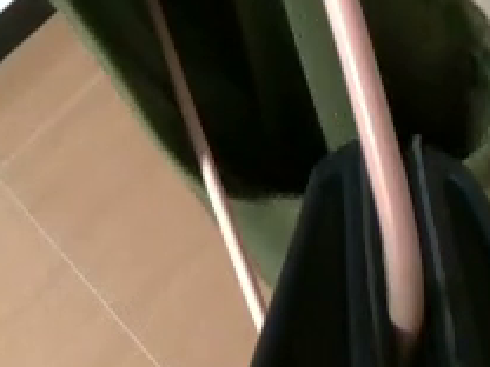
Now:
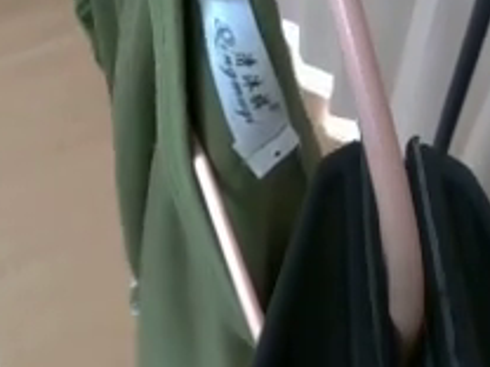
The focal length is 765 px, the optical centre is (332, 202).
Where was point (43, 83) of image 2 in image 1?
[118, 106]
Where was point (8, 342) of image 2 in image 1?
[179, 362]
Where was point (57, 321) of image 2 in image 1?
[215, 327]
